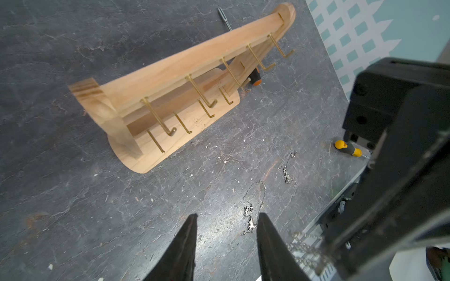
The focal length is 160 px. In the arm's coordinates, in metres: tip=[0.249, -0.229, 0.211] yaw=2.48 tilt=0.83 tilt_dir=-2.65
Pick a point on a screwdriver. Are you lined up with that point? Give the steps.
Screwdriver: at (255, 82)
Spot straight below the gripper: (180, 198)
Error right in the image ≈ 0.148 m
Error up in the image ≈ 0.235 m
Image right, in the arm's axes = (cos(yaw), sin(yaw)) = (cos(2.48), sin(2.48)) = (-0.789, 0.614)
Image up, in the arm's axes = (-sin(yaw), cos(yaw)) = (-0.614, -0.789)
Move = error right · image right + error up · image up = 0.148 · (-0.789, 0.614) + 0.235 · (-0.614, -0.789) = (-0.261, -0.095) m
New position = tip + move = (0.249, -0.229) + (-0.261, -0.095) = (-0.012, -0.324) m
Distance to move = √((-0.261)² + (-0.095)²) = 0.278 m
Lined up (within 0.02 m)? 0.278 ≥ 0.02, so no
